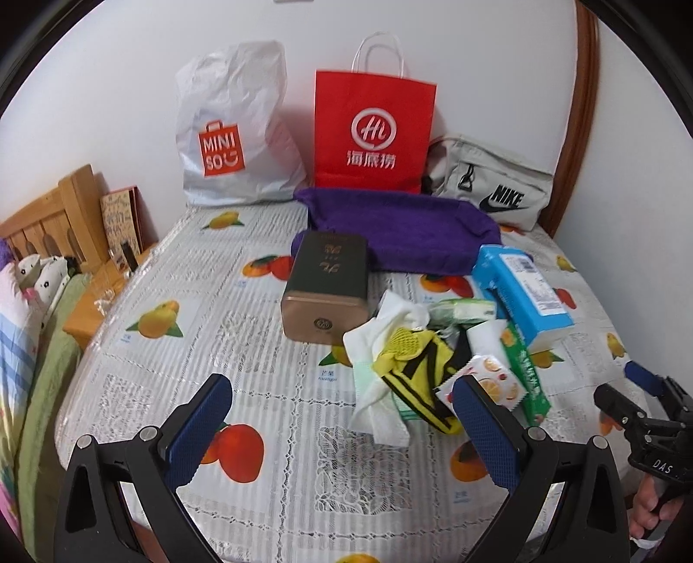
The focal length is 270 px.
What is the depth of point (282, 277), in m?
0.34
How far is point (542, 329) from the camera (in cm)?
23.5
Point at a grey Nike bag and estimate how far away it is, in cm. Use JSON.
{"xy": [490, 186], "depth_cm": 47.4}
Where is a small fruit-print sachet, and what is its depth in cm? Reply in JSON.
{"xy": [494, 381], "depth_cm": 19.3}
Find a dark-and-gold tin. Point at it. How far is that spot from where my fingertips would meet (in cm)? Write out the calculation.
Where the fingertips would meet: pixel (341, 370), depth: about 13.1 cm
Dark-and-gold tin: pixel (325, 286), depth: about 24.5 cm
Ahead = object depth - fingertip depth = 24.5 - 13.1 = 11.4 cm
Right of the fingertips: about -1.5 cm
Down from the fingertips: about -4.8 cm
Total distance = sqrt(ahead^2 + right^2 + down^2) = sqrt(11.4^2 + (-1.5)^2 + (-4.8)^2) = 12.5 cm
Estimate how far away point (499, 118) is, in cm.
47.4
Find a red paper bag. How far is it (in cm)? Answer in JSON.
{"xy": [373, 126], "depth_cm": 42.2}
